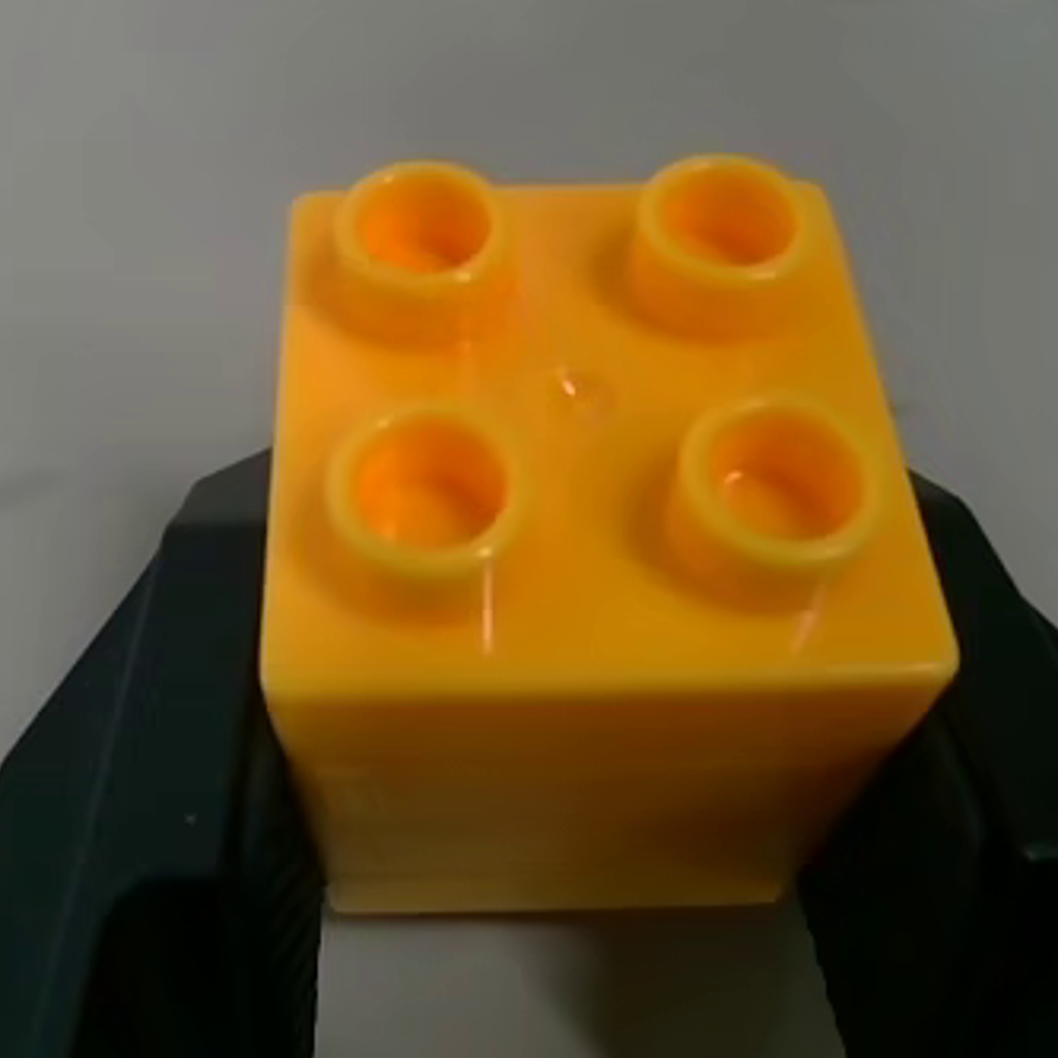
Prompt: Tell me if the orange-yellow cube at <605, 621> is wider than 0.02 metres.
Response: Yes

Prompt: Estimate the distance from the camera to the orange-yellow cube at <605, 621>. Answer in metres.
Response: About 0.062 metres

